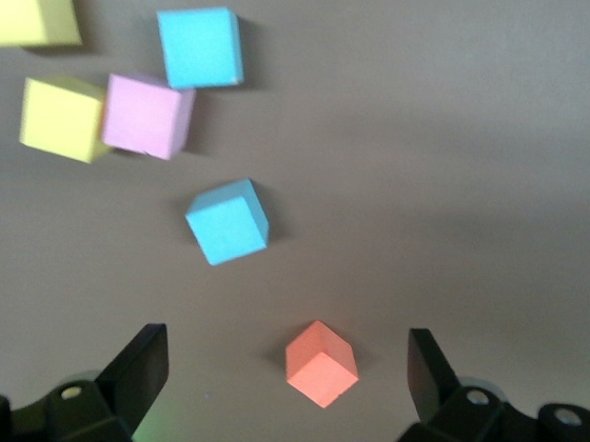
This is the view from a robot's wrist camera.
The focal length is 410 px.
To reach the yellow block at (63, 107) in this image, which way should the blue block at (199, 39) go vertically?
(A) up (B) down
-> (B)
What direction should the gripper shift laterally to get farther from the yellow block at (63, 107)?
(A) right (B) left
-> (A)
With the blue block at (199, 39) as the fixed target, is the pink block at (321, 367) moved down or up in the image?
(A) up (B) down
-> (A)
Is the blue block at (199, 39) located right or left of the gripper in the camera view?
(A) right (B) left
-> (B)
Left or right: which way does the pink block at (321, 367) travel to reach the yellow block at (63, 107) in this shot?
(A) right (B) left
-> (B)
